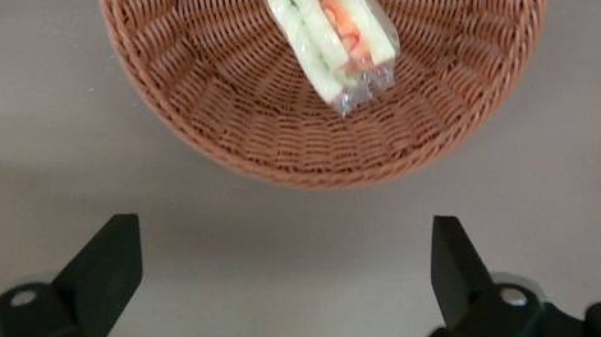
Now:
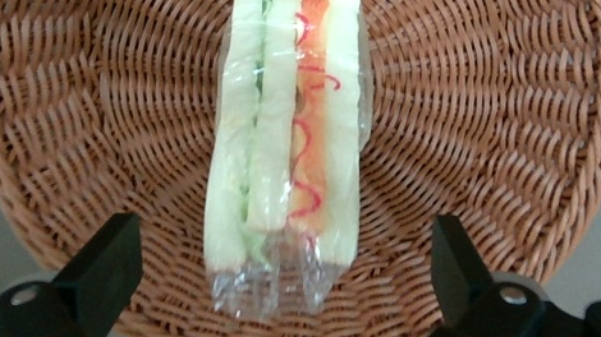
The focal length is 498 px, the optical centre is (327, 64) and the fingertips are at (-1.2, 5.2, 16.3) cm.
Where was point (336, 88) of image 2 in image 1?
out of view
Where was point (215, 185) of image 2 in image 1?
[304, 62]
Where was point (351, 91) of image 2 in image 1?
out of view
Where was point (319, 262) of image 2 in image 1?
[376, 65]
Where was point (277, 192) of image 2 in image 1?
[336, 46]
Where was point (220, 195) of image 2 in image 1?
[310, 66]
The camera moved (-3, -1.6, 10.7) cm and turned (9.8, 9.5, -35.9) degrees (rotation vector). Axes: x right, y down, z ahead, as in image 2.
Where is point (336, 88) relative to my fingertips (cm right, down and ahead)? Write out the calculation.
Same point in image 1: out of view, so can't triangulate
Depth by eye ≈ 17.6 cm
Right of the camera = (x - centre x) * depth / focal length = (336 - 327) * 17.6 / 498 = 0.3 cm
Down from the camera = (y - centre y) * depth / focal length = (88 - 64) * 17.6 / 498 = 0.8 cm
Offset = (right, down, depth) - fingertips = (0.3, 0.8, 17.6) - (-1.2, 5.2, 16.3) = (1.5, -4.4, 1.3) cm
Would closing now pinch that exact spot? no
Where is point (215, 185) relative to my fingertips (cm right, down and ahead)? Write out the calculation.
Same point in image 1: (304, 62)
Lens distortion: small
Without the rotation = (304, 62) rotated by (-9.8, -9.5, 35.9) degrees = (204, 104)
Parallax in y = 104 - 185 = -81 px
Pixels from centre = 104 - 64 = 40 px
Depth = (focal length * move down - pixels from centre * move ahead) / parallax = (498 * (-1.6) - 40 * 10.7) / (-81) = (-796.8 - 428) / (-81) = -1224.8 / (-81) = 15.1 cm
Right of the camera = (x - centre x) * depth / focal length = (215 - 327) * 15.1 / 498 = -3.4 cm
Down from the camera = (y - centre y) * depth / focal length = (185 - 64) * 15.1 / 498 = 3.7 cm
Offset = (right, down, depth) - fingertips = (-3.4, 3.7, 15.1) - (-1.2, 5.2, 16.3) = (-2.2, -1.5, -1.2) cm
Would closing now pinch that exact spot? maybe
